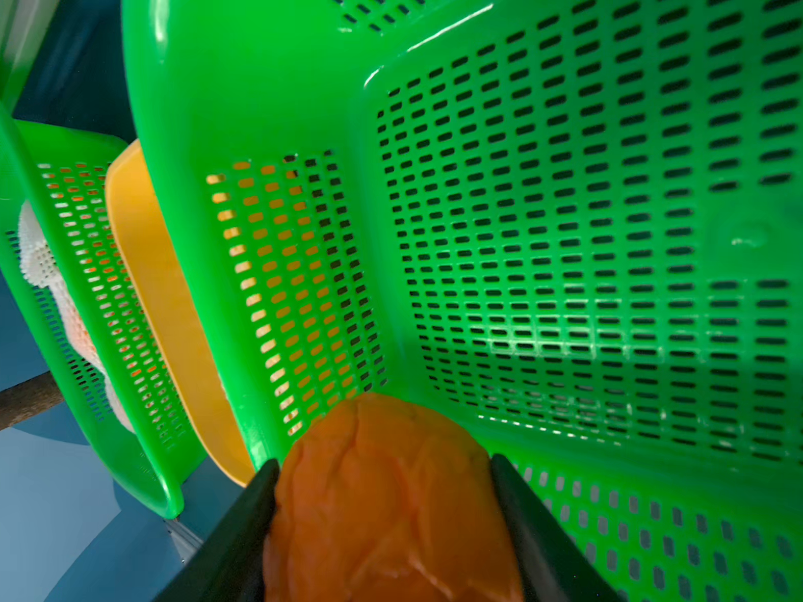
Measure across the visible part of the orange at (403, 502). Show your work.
Physical size: about 5.1 cm
Edges: (277, 502), (496, 502)
Size in pixels = 496 - 277 = 219 px
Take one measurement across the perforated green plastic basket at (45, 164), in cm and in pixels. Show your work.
Physical size: about 36.4 cm
Edges: (34, 123), (129, 491)
Size in pixels = sqrt((129 - 34)^2 + (491 - 123)^2) = 380 px
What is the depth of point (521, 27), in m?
0.134
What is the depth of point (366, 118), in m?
0.186
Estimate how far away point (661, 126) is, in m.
0.122
